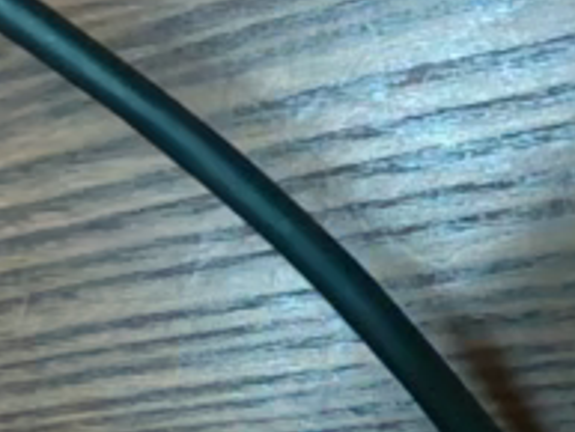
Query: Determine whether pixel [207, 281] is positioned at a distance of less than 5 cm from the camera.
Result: No
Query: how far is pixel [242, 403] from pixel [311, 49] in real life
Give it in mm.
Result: About 42 mm
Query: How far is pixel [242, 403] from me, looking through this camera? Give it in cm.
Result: About 11.4 cm
